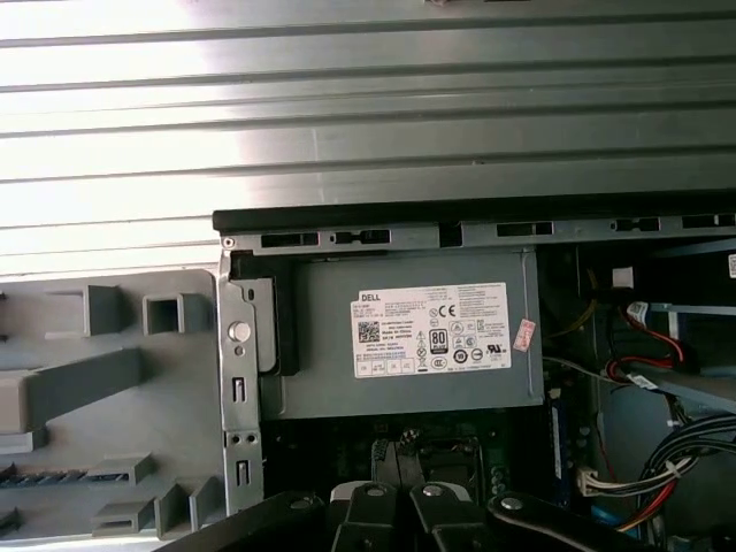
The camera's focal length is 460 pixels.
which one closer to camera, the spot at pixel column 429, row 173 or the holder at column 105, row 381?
The holder at column 105, row 381
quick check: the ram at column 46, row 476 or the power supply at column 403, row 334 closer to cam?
The power supply
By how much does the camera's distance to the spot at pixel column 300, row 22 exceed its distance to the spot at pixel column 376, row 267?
16.4cm
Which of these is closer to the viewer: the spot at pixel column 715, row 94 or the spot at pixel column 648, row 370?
The spot at pixel column 648, row 370
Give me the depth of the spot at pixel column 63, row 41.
38.3cm
